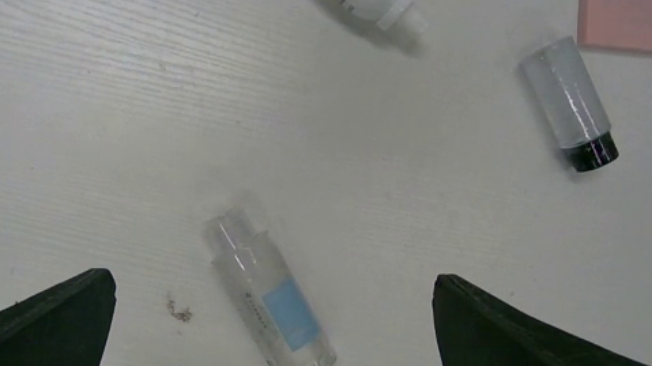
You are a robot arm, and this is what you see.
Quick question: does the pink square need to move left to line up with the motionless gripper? yes
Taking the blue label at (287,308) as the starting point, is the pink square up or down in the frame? up
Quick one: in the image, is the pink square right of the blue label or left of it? right
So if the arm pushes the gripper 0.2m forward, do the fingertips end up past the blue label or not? yes
